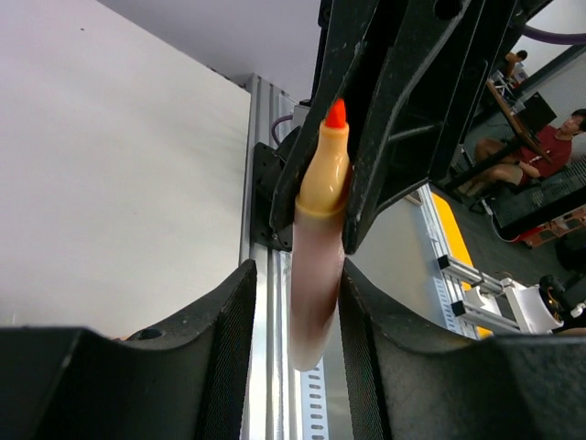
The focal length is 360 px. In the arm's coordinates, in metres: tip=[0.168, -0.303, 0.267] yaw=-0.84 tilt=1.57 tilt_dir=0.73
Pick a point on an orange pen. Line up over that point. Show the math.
Orange pen: at (320, 203)
Spot straight below the gripper: (294, 266)
Offset right in the picture ≈ -0.025 m (measured parallel to the ground, though from here the point appears right of the landing spot)
Offset up in the picture ≈ -0.014 m (measured parallel to the ground, though from here the point appears above the landing spot)
Picture right, in the arm's axes = (cos(yaw), sin(yaw)) = (cos(-0.84), sin(-0.84)) = (0.667, -0.745)
Picture up, in the arm's axes = (-sin(yaw), cos(yaw)) = (0.745, 0.667)
Move = offset right · picture right + offset up · picture up = -0.025 · (0.667, -0.745) + (-0.014) · (0.745, 0.667) = (-0.027, 0.009) m
Goal = tip + move = (0.168, -0.303) + (-0.027, 0.009) = (0.141, -0.294) m
Length of the move = √((-0.027)² + 0.009²) = 0.028 m
Lined up already (within 0.02 m)? 0.028 ≥ 0.02, so no
